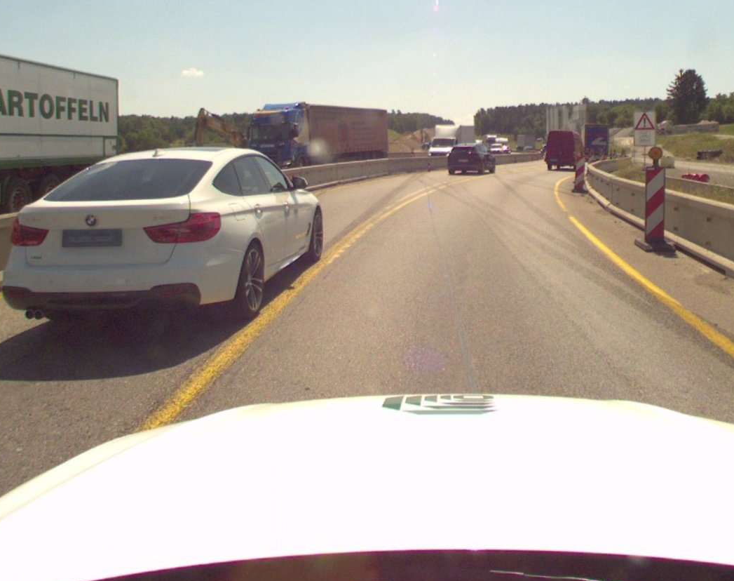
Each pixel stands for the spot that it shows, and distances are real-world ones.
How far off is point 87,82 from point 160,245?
1517cm

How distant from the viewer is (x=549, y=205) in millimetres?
16528

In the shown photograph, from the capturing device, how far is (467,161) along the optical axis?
3268cm

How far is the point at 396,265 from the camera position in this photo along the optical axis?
28.6ft

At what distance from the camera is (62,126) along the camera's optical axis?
16.6 metres

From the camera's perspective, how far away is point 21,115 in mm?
14961

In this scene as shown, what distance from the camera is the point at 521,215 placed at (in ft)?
47.9

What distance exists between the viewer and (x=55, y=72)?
16.2 m

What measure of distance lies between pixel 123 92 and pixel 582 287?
649 inches

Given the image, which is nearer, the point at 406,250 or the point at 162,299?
the point at 162,299

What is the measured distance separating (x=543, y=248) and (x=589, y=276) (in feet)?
6.94

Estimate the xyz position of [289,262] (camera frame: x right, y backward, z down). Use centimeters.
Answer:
(-81, -766, -33)

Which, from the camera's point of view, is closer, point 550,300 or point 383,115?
point 550,300

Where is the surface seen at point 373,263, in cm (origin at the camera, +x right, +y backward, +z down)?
(11, -899, -36)

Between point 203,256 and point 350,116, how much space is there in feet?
128

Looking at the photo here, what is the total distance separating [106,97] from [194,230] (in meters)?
15.7

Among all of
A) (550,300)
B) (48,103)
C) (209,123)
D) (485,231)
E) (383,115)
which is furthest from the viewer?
(209,123)

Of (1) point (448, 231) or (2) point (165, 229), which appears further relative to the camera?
(1) point (448, 231)

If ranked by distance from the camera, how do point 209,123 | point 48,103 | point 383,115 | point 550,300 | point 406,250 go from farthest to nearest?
point 209,123 → point 383,115 → point 48,103 → point 406,250 → point 550,300

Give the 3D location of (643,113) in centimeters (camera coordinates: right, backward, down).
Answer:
(1591, -3665, -979)

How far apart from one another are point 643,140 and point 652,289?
3350cm

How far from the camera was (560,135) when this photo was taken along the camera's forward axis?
41718 millimetres

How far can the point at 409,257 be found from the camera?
9.38 meters
